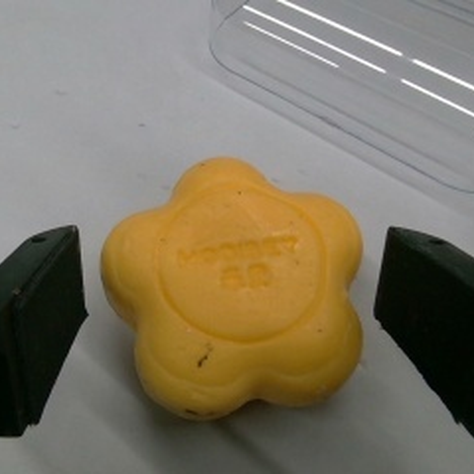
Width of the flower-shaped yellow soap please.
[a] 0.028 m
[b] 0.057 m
[b]
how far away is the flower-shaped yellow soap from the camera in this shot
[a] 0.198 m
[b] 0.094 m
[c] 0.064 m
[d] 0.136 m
[b]
